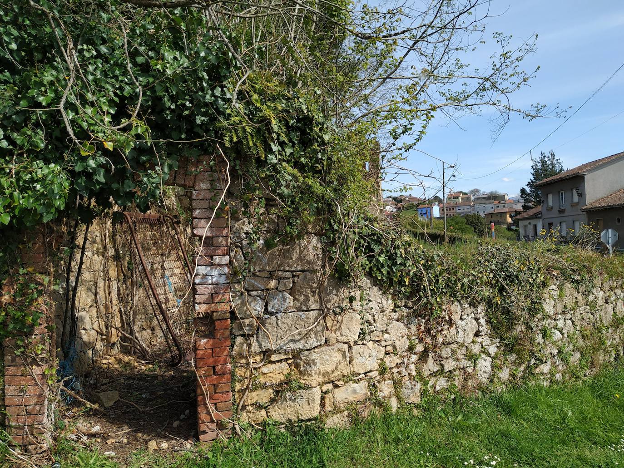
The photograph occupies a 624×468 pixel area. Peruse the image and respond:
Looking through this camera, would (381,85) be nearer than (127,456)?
No

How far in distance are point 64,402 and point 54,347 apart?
0.74 metres

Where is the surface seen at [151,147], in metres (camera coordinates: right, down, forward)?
(-1.35, -0.73, 3.27)

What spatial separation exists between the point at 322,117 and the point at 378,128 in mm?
753

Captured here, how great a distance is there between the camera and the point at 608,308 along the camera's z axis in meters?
6.50

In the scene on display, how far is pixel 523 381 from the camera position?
5242mm

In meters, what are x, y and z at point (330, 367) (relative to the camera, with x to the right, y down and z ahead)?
(0.19, 1.32, 3.84)

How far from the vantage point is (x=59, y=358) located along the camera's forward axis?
5.05 metres

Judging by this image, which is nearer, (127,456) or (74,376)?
(127,456)

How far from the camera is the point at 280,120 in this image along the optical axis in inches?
140

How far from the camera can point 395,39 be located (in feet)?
12.6

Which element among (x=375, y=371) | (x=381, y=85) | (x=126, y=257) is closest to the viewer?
(x=375, y=371)

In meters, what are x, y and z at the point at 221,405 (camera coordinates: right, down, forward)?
(-0.81, 1.54, 3.48)

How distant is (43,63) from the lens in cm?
316

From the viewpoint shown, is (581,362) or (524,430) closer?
(524,430)

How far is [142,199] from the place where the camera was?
3279 millimetres

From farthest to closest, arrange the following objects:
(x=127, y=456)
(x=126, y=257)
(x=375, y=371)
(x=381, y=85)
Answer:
(x=126, y=257) > (x=381, y=85) > (x=375, y=371) > (x=127, y=456)

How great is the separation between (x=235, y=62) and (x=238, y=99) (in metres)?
0.32

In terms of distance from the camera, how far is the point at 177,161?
11.1 ft

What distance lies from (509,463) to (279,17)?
5607 mm

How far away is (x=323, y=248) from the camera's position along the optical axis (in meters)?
3.88

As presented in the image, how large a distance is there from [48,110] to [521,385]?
19.9ft

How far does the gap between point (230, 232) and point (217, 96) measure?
120 cm
